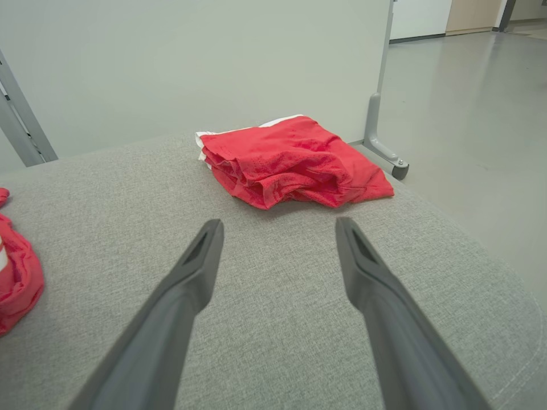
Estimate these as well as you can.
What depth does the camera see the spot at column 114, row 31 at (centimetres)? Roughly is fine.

59 centimeters.

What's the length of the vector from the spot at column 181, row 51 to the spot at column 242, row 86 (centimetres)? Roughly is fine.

18 centimeters.

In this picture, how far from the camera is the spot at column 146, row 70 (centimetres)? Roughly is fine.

65 centimeters.

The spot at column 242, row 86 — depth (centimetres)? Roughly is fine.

77 centimeters.

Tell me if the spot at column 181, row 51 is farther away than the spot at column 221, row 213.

Yep.

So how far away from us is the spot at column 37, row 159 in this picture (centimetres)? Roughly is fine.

65 centimeters.

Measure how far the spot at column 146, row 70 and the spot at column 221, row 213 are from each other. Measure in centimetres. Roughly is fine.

57 centimeters.

